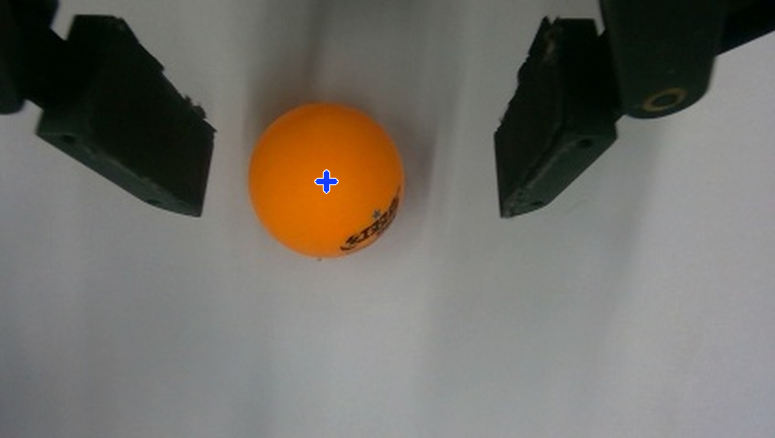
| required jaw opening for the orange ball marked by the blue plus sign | 3.8 centimetres |
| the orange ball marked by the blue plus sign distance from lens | 8.9 centimetres |
